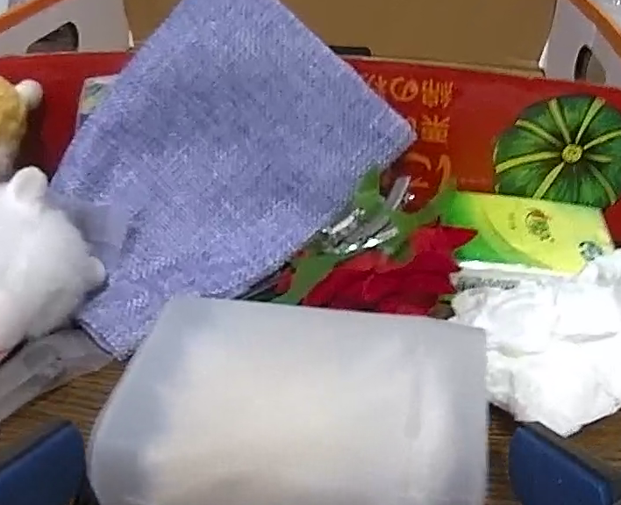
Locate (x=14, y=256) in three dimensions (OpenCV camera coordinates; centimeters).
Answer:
(-9.2, 0.1, 18.8)

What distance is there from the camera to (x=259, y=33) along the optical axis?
22.6cm

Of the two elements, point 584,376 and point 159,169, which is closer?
point 584,376

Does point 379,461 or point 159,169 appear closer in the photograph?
point 379,461

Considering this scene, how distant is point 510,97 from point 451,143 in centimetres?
3.0

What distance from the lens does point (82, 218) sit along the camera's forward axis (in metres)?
0.232

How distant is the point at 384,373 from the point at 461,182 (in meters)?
0.132

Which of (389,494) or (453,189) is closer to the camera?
(389,494)

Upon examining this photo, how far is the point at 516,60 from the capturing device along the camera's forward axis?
0.441m

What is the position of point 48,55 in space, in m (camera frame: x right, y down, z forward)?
(-0.110, -0.084, 0.251)

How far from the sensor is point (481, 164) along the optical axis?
0.251 meters

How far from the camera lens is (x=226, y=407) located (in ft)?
0.460

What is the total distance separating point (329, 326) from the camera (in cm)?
15.9

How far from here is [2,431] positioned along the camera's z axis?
17.8 cm

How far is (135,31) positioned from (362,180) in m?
0.320

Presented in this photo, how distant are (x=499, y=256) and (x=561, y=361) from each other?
59mm

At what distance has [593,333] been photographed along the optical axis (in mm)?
173

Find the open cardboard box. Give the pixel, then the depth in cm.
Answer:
(575, 113), 23.1 cm
